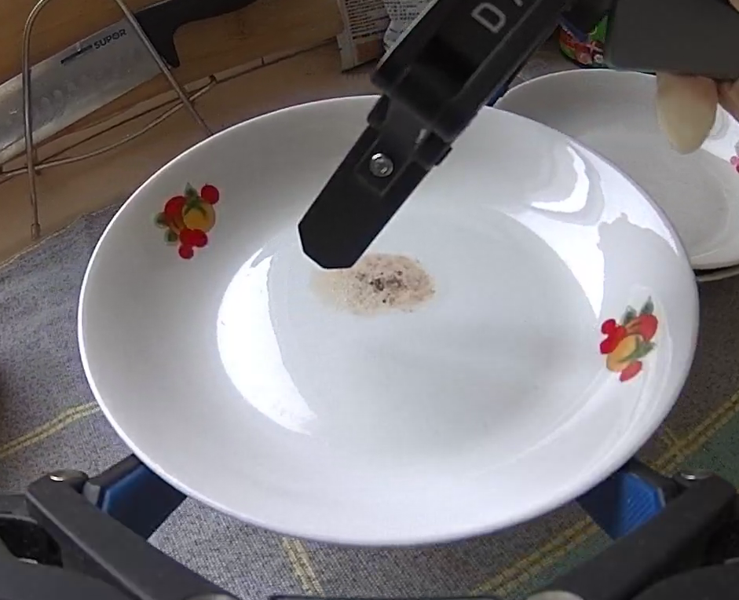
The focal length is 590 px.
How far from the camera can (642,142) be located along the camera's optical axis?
333 millimetres

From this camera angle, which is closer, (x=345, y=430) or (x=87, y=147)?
(x=345, y=430)

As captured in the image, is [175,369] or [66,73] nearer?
[175,369]

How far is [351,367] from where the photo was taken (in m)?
0.162

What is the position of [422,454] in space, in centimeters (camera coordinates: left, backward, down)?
(-1.3, -14.1, 3.8)

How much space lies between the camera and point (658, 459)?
0.203m

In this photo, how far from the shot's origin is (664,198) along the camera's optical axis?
0.300 metres

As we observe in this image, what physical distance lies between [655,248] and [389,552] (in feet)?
0.456

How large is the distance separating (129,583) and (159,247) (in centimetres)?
12.4

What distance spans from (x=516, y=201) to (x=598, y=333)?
0.189ft

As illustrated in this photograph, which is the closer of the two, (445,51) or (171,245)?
(445,51)

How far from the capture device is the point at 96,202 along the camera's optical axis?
1.225ft

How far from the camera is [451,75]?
0.100 metres

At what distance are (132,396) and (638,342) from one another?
0.126m

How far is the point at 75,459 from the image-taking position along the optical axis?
0.233 m

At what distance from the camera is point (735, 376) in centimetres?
22.2

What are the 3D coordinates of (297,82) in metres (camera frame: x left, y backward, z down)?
(0.059, -0.453, -0.176)
